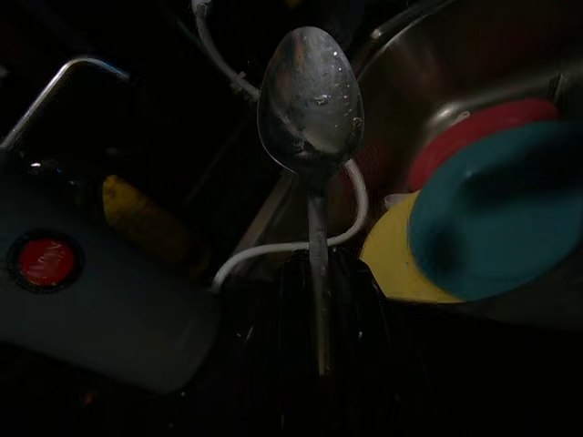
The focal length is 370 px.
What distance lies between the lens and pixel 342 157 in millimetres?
125

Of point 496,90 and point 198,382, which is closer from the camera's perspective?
point 198,382

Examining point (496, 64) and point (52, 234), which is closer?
point (52, 234)

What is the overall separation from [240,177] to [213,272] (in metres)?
0.172

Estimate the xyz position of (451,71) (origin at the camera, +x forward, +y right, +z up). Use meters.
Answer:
(0.626, 0.273, 0.260)

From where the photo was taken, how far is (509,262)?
0.357m

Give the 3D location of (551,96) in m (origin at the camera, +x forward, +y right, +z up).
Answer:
(0.533, 0.381, 0.184)

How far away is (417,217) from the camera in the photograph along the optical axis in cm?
44.4

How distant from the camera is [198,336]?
339 mm

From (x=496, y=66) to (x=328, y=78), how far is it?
1.959ft

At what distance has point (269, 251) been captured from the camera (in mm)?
451

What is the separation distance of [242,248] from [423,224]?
0.742 feet

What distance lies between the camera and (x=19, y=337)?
10.62 inches

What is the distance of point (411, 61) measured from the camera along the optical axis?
62.7 cm

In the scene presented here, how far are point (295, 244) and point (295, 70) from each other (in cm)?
35.6

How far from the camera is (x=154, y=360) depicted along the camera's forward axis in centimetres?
31.9

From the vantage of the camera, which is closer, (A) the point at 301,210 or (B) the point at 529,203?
(B) the point at 529,203
